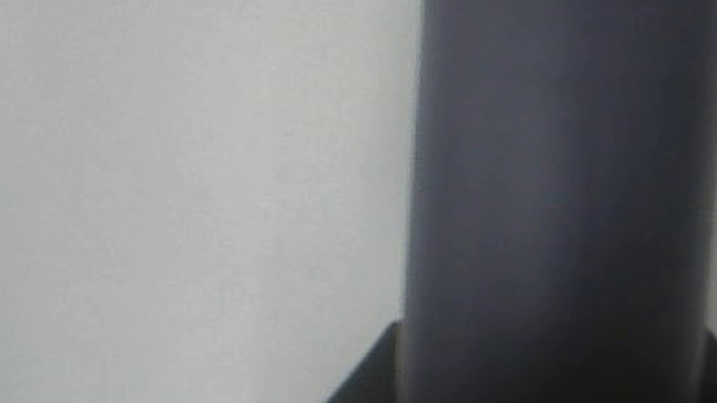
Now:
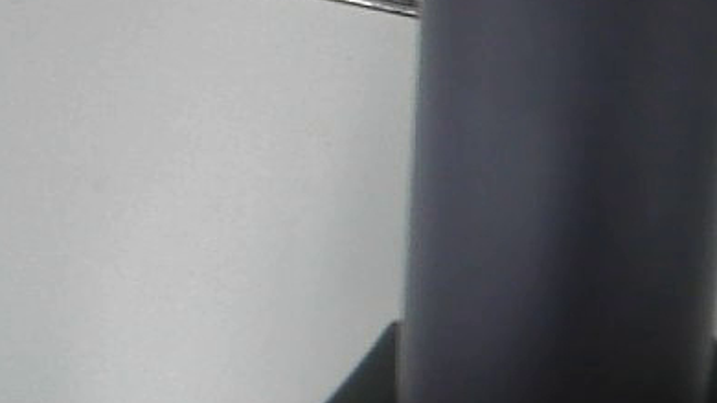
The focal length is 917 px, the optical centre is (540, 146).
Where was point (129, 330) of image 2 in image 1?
[91, 69]
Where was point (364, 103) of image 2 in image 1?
out of view
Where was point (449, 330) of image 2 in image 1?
moved
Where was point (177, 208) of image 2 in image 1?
out of view
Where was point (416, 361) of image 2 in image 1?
on the gripper
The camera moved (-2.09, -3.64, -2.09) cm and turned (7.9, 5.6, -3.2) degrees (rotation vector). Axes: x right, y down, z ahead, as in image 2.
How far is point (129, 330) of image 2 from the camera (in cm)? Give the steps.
Same point in image 1: (91, 69)
Lens distortion: small
With the camera's turn undone = (91, 69) rotated by (-7.9, -5.6, 3.2) degrees = (-22, 166)
Shift in y = 166 − 330 = -164 px
Pixels from centre = 166 − 146 = 20 px
Depth = (focal length × move down − pixels from centre × move ahead) ÷ shift = (917 × (-3.64) − 20 × (-2.09)) ÷ (-164) = (-3337.88 − (-41.8)) ÷ (-164) = -3296.08 ÷ (-164) = 20.1 cm
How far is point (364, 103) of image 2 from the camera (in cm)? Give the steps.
Same point in image 1: out of view, so can't triangulate
Depth by eye ≈ 20.6 cm
